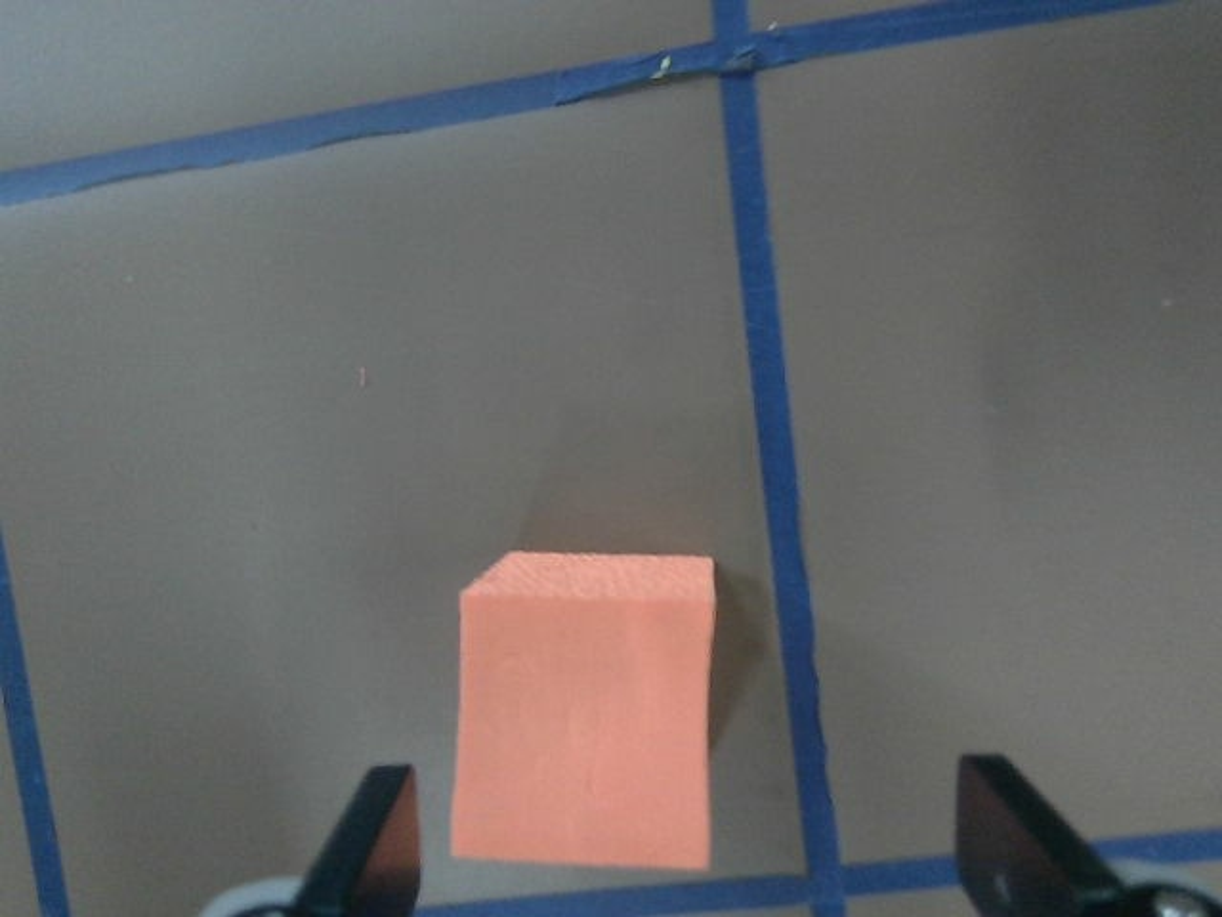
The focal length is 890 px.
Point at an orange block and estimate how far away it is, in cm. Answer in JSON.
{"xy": [587, 648], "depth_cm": 19.7}
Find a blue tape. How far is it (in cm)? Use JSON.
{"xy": [14, 682], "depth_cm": 27.4}
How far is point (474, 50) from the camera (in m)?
0.249
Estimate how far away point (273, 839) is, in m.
0.270
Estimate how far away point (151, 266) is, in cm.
26.0
